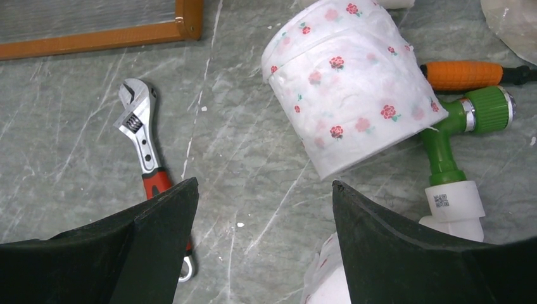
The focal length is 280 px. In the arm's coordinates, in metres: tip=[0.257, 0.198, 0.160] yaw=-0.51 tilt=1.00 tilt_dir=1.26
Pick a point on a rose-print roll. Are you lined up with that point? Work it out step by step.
Rose-print roll: pixel (344, 76)
Spot straight below the gripper: (309, 181)
Error right in the picture ≈ 0.043 m
Error up in the picture ≈ 0.073 m
Picture right, in the arm's axes = (cos(yaw), sin(yaw)) = (cos(-0.51), sin(-0.51)) = (0.873, -0.488)
Picture up, in the arm's axes = (-sin(yaw), cos(yaw)) = (0.488, 0.873)
Move = error right * picture right + error up * picture up = 0.043 * (0.873, -0.488) + 0.073 * (0.488, 0.873) = (0.073, 0.043) m
New position = tip + move = (0.257, 0.198) + (0.073, 0.043) = (0.330, 0.241) m
Distance to move = sqrt(0.073^2 + 0.043^2) = 0.085 m
Lined up (within 0.02 m)? 0.085 >= 0.02, so no
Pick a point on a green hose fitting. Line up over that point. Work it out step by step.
Green hose fitting: pixel (482, 112)
Spot straight below the gripper: (309, 181)
Error right in the picture ≈ 0.150 m
Error up in the picture ≈ 0.058 m
Picture right, in the arm's axes = (cos(yaw), sin(yaw)) = (cos(-0.51), sin(-0.51)) = (0.873, -0.488)
Picture up, in the arm's axes = (-sin(yaw), cos(yaw)) = (0.488, 0.873)
Move = error right * picture right + error up * picture up = 0.150 * (0.873, -0.488) + 0.058 * (0.488, 0.873) = (0.159, -0.023) m
New position = tip + move = (0.257, 0.198) + (0.159, -0.023) = (0.416, 0.175) m
Distance to move = sqrt(0.159^2 + (-0.023)^2) = 0.161 m
Already lined up (within 0.02 m)? 0.161 >= 0.02, so no
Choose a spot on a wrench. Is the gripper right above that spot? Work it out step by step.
Wrench: pixel (137, 92)
Spot straight below the gripper: (309, 181)
Error right in the picture ≈ -0.210 m
Error up in the picture ≈ 0.108 m
Picture right, in the arm's axes = (cos(yaw), sin(yaw)) = (cos(-0.51), sin(-0.51)) = (0.873, -0.488)
Picture up, in the arm's axes = (-sin(yaw), cos(yaw)) = (0.488, 0.873)
Move = error right * picture right + error up * picture up = -0.210 * (0.873, -0.488) + 0.108 * (0.488, 0.873) = (-0.131, 0.197) m
New position = tip + move = (0.257, 0.198) + (-0.131, 0.197) = (0.126, 0.395) m
Distance to move = sqrt((-0.131)^2 + 0.197^2) = 0.237 m
Lined up (within 0.02 m)? 0.237 >= 0.02, so no
